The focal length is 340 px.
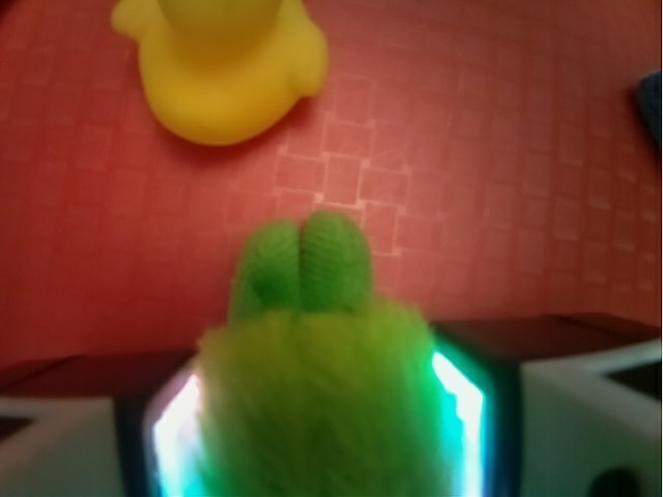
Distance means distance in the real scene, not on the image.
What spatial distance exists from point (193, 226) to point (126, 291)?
20 millimetres

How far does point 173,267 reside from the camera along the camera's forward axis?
0.241 ft

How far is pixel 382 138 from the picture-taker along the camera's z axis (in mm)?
77

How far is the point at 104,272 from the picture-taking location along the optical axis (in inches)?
2.84

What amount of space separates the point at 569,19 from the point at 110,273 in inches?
5.18

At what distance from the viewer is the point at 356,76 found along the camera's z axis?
0.253 ft

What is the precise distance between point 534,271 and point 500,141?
0.106ft

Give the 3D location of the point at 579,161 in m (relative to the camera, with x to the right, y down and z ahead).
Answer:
(0.067, -0.023, 0.082)

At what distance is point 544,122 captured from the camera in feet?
0.27

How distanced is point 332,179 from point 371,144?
0.040 ft

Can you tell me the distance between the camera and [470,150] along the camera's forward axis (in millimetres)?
79

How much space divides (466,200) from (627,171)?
0.05 m

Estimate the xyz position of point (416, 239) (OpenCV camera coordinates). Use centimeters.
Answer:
(2.3, -0.3, 7.7)

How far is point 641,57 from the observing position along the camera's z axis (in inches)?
3.33

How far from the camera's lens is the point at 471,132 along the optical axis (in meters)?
0.08

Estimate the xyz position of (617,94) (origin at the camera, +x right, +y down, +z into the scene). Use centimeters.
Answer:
(8.3, -4.3, 8.3)

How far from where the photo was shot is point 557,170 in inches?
3.19

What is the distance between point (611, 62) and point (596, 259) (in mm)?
55
